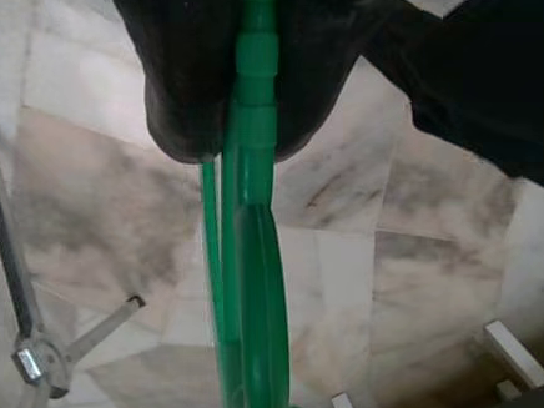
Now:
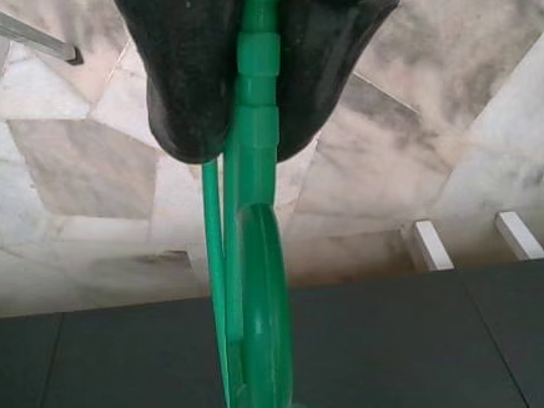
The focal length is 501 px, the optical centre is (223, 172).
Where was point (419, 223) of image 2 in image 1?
[489, 326]
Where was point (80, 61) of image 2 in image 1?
[142, 304]
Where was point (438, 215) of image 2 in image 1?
[505, 312]
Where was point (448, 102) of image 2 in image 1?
[478, 223]
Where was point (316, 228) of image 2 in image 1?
[394, 363]
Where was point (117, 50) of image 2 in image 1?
[173, 285]
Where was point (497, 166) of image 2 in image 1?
[542, 255]
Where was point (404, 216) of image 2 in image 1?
[473, 324]
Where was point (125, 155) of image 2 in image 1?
[200, 362]
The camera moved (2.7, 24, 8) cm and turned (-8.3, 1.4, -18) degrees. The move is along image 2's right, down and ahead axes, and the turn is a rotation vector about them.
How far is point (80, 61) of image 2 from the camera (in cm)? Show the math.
In image 1: (142, 304)
Lens distortion: small
With the camera's turn undone = (142, 304) rotated by (8.3, -1.4, 18) degrees = (107, 198)
Shift in y = 198 - 61 = 137 px
Pixels from centre = 198 - 172 = 26 px
Depth = (focal length * move down - pixels from centre * move ahead) / shift = (501 * 24 - 26 * 8) / 137 = (12024 - 208) / 137 = 11816 / 137 = 86.2 cm
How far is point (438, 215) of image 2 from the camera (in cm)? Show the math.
In image 1: (505, 312)
Lens distortion: small
With the camera's turn undone = (505, 312) rotated by (8.3, -1.4, 18) degrees = (436, 310)
Shift in y = 310 - 215 = 95 px
Pixels from centre = 310 - 172 = 138 px
Depth = (focal length * move down - pixels from centre * move ahead) / shift = (501 * 24 - 138 * 8) / 95 = (12024 - 1104) / 95 = 10920 / 95 = 114.9 cm
